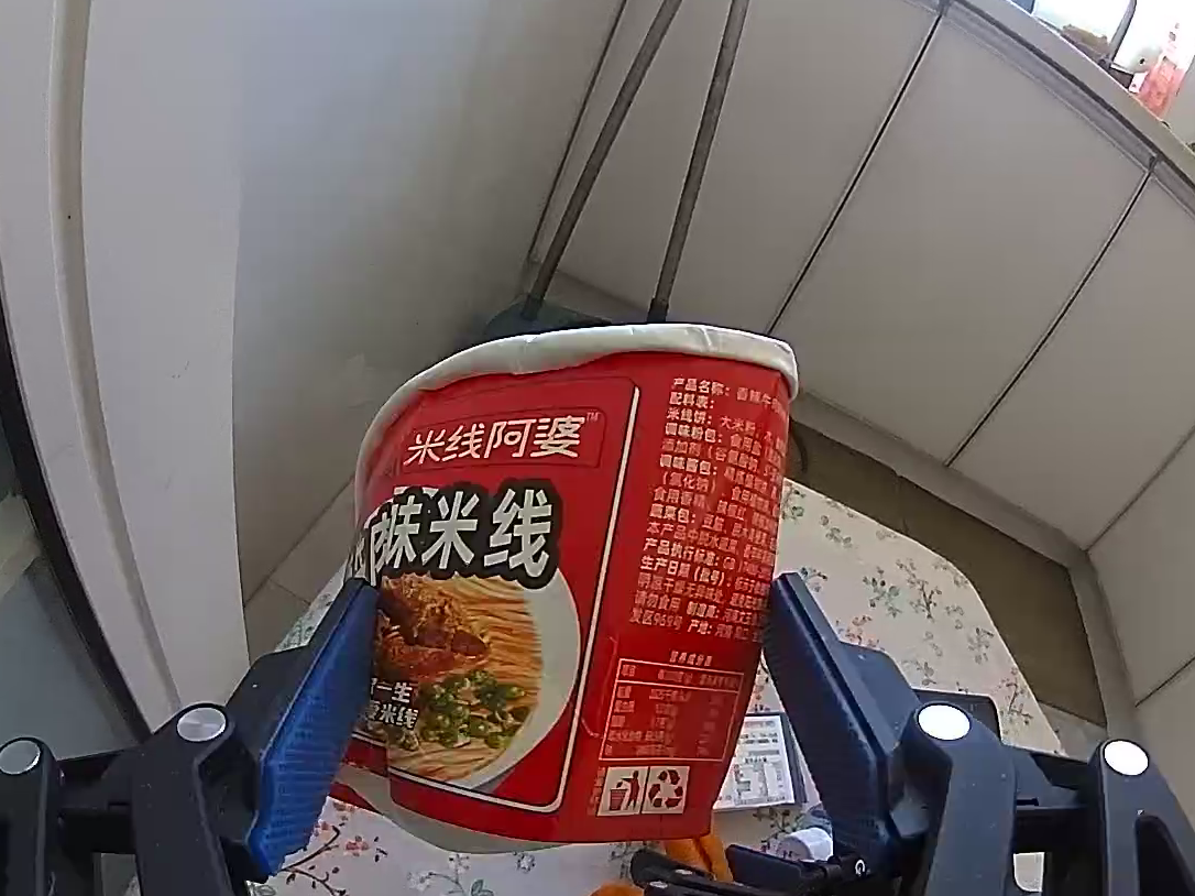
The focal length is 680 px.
gripper opening for the red noodle cup at 567,502:
6.8 cm.
depth of the red noodle cup at 567,502:
10.5 cm.
